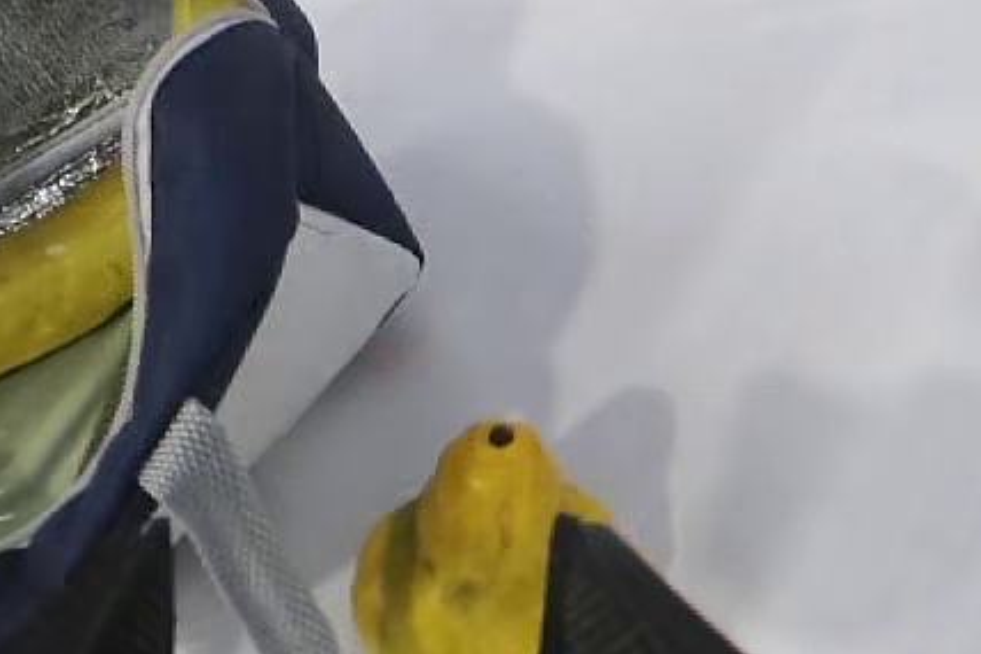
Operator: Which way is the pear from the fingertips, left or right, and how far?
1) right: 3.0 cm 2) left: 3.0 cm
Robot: 1
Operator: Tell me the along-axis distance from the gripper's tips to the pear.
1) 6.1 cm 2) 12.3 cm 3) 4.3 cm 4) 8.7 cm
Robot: 2
